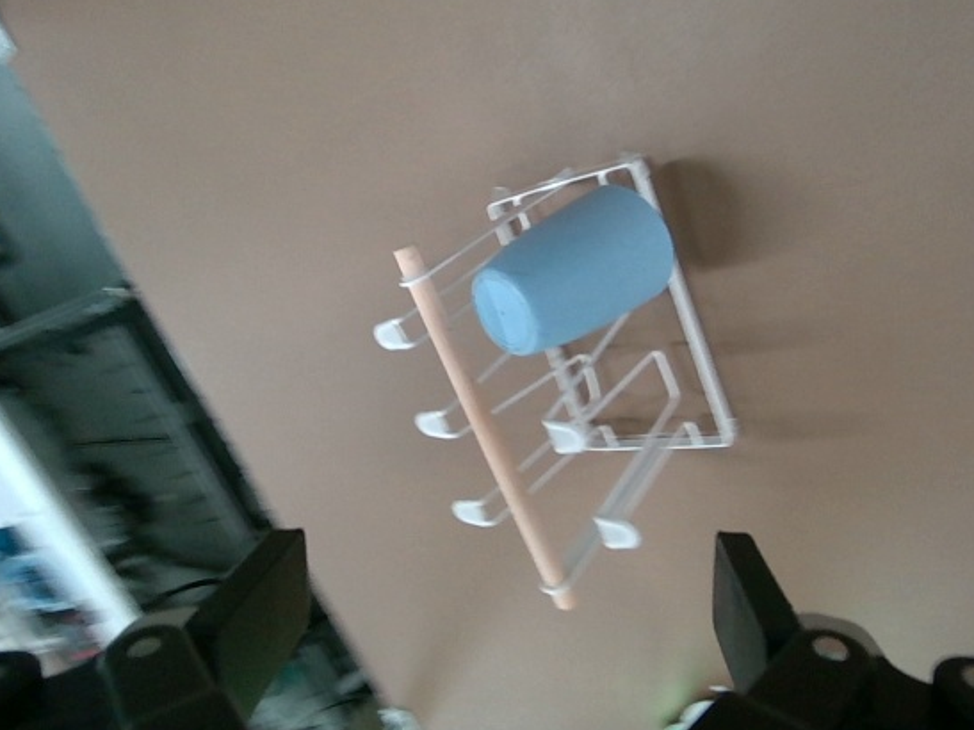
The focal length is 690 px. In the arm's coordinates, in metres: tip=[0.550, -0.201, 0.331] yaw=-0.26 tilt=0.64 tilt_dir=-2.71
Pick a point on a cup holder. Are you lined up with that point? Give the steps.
Cup holder: pixel (567, 394)
Going straight down, the gripper lands at: (807, 190)
Gap right in the image ≈ -0.167 m
Gap up in the image ≈ -0.201 m
Image right, in the arm's axes = (cos(yaw), sin(yaw)) = (cos(-0.26), sin(-0.26)) = (0.966, -0.257)
Image up, in the arm's axes = (-sin(yaw), cos(yaw)) = (0.257, 0.966)
Move = gap right × image right + gap up × image up = -0.167 × (0.966, -0.257) + (-0.201) × (0.257, 0.966) = (-0.213, -0.151) m
New position = tip + move = (0.550, -0.201) + (-0.213, -0.151) = (0.337, -0.352) m
Distance to move = √((-0.213)² + (-0.151)²) = 0.261 m
Lined up (within 0.02 m)? 0.261 ≥ 0.02, so no
